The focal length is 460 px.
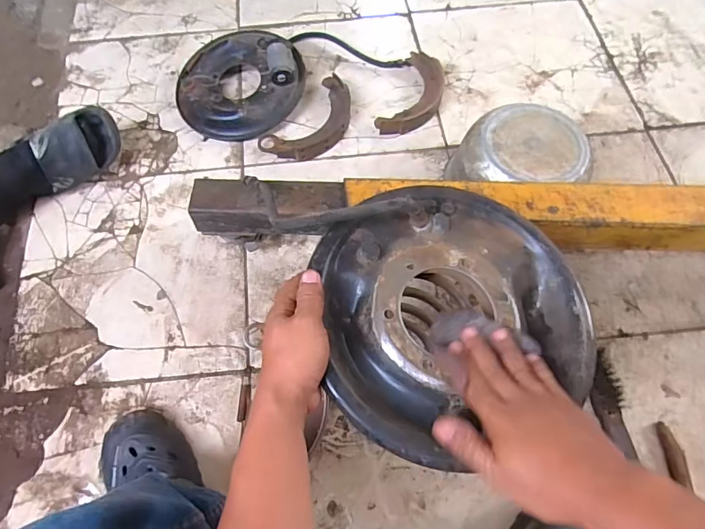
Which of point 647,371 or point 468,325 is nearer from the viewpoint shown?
point 468,325

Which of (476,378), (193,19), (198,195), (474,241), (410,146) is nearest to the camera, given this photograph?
(476,378)

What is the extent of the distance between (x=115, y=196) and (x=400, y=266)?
639 millimetres

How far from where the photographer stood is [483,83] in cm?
97.9

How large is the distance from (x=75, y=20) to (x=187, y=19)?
0.263m

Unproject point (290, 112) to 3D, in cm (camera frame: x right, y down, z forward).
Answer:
(-12.4, -29.9, 89.5)

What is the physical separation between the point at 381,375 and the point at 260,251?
17.19 inches

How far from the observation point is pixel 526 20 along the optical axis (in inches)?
41.57

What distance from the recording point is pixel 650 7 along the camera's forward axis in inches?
43.49

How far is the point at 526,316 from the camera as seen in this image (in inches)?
19.04

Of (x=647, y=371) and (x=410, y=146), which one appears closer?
(x=647, y=371)

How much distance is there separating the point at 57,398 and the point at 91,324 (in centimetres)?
12.4

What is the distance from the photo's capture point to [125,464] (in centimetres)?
59.2

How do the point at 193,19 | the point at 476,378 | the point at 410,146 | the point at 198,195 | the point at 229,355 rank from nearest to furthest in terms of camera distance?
the point at 476,378
the point at 198,195
the point at 229,355
the point at 410,146
the point at 193,19

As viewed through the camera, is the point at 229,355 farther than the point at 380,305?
Yes

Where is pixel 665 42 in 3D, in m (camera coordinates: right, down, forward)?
(0.665, -0.476, 1.054)

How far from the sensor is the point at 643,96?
988mm

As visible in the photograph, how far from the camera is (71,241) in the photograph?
789 mm

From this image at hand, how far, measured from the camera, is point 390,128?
0.915 metres

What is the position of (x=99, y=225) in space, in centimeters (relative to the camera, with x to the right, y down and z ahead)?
(-47.1, -7.3, 81.0)

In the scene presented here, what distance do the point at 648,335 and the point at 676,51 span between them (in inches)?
25.81

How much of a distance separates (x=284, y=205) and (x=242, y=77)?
1.527 feet

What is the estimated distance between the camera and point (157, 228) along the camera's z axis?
812mm
